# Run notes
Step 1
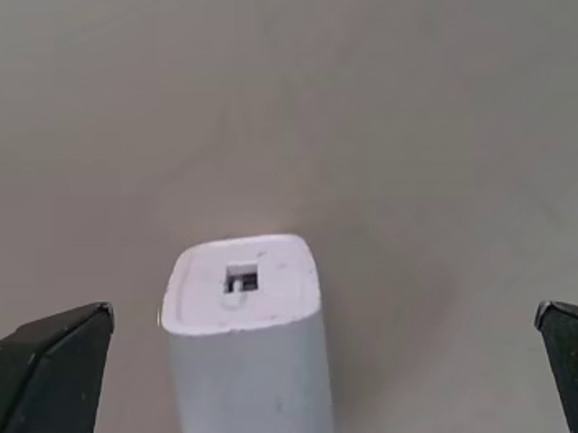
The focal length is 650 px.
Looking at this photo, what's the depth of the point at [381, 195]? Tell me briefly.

About 122 millimetres.

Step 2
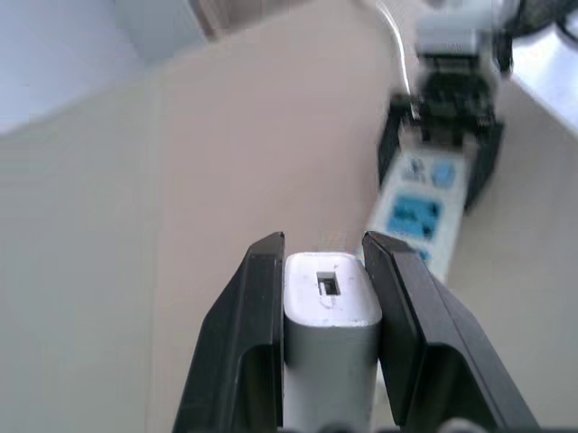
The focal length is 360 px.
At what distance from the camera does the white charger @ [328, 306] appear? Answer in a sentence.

The white charger @ [328, 306] sits about 76 millimetres away.

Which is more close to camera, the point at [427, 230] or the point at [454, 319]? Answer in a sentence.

It's the point at [454, 319].

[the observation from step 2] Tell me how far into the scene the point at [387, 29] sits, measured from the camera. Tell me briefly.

About 468 millimetres from the camera.

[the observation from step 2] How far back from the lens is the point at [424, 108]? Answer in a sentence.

Its depth is about 269 millimetres.

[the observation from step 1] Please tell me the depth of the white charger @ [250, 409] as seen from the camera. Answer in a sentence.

The white charger @ [250, 409] sits about 98 millimetres away.

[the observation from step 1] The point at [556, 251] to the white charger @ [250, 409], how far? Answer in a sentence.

I'd say 68 millimetres.

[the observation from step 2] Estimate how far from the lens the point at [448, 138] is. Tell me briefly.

Somewhere near 272 millimetres.

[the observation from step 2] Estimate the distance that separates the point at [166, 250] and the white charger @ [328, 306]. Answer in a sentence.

I get 305 millimetres.

